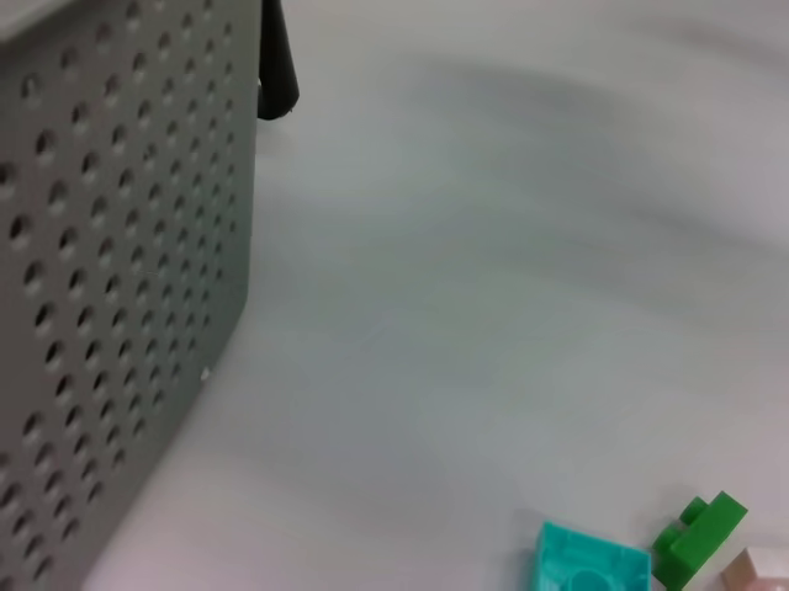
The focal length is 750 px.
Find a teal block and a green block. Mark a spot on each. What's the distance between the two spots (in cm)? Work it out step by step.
Teal block: pixel (573, 560), depth: about 21.5 cm
Green block: pixel (683, 550), depth: about 21.8 cm
Difference in the image plane: about 3.2 cm
Depth difference = 21.8 - 21.5 = 0.3 cm
Total distance = sqrt(difference in the image plane^2 + depth difference^2) = sqrt(3.2^2 + 0.3^2) = 3.2 cm
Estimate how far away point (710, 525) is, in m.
0.225
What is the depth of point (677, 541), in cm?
22.0
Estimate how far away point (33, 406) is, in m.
0.142
